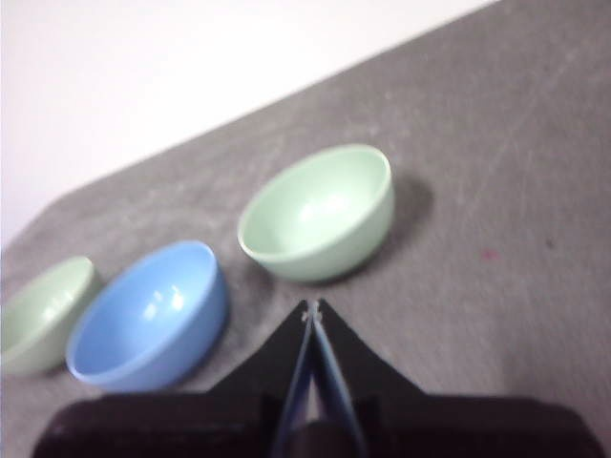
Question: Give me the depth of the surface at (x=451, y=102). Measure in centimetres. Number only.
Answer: 48

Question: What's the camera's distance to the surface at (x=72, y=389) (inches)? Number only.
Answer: 16

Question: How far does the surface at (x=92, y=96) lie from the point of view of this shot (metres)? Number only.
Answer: 0.83

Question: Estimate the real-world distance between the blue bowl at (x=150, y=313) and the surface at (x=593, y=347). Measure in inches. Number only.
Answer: 14

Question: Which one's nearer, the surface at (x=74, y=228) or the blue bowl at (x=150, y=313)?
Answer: blue bowl at (x=150, y=313)

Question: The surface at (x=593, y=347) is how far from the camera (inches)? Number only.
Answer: 9

